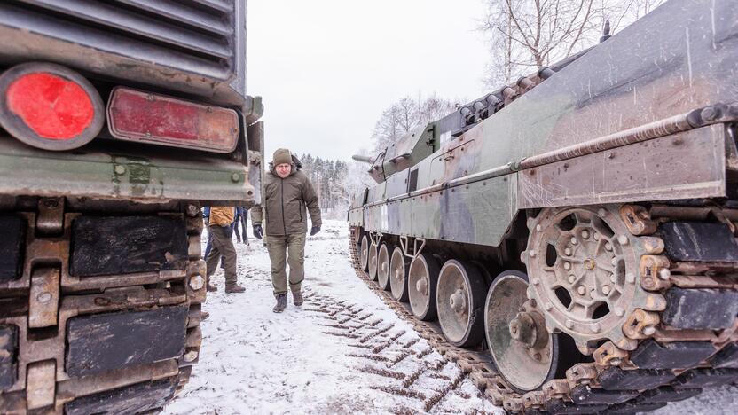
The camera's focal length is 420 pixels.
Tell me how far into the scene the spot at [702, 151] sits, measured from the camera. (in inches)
69.6 inches.
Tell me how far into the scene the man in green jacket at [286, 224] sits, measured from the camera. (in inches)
188.7 inches.
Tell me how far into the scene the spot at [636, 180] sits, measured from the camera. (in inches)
76.9 inches.
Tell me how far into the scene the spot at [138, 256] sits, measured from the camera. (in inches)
69.7 inches.
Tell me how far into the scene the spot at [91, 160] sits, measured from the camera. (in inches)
60.3 inches.
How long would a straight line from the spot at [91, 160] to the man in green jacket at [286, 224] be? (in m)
3.284 meters.
